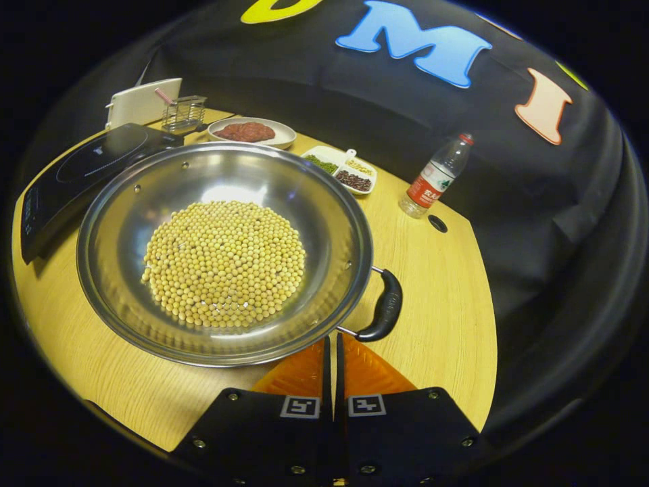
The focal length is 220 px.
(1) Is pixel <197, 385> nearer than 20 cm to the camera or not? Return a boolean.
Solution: true
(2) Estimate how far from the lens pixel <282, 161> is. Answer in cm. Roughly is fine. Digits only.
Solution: 23
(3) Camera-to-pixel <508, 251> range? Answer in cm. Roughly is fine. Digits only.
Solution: 49
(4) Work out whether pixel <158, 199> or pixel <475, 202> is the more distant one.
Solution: pixel <475, 202>
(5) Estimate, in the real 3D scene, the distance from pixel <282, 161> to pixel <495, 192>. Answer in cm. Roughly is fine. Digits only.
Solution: 55
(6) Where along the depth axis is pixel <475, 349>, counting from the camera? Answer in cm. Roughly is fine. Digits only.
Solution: 22
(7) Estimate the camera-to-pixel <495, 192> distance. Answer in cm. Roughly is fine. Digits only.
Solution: 44
